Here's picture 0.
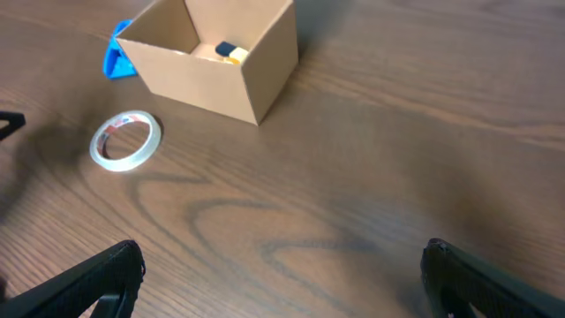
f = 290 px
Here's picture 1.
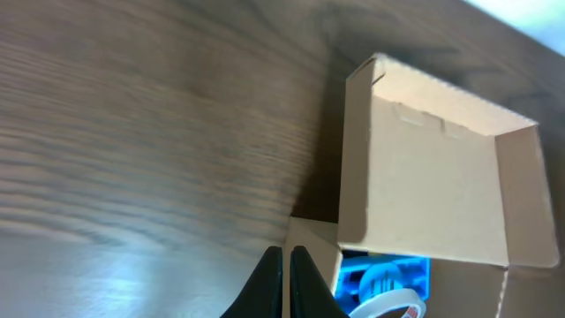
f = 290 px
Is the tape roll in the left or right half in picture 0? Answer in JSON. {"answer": "left"}
